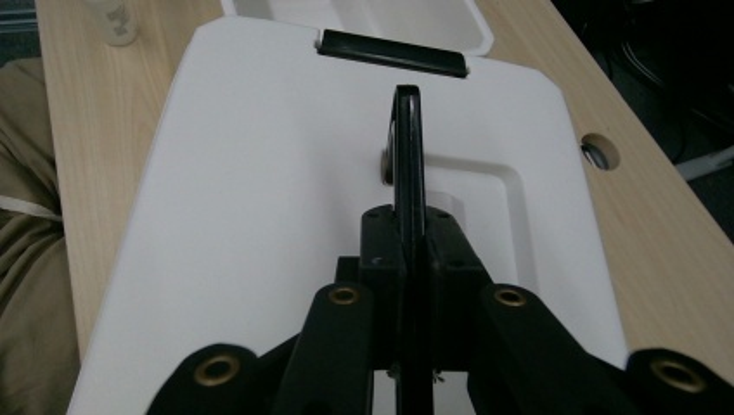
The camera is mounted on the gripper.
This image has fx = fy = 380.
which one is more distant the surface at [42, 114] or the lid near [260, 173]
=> surface at [42, 114]
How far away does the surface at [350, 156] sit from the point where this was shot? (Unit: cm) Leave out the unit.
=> 14.4
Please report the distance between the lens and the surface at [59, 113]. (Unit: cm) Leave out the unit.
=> 32.7
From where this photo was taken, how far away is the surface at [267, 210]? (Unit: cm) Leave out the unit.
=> 12.5
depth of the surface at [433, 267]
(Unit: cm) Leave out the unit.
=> 7.7
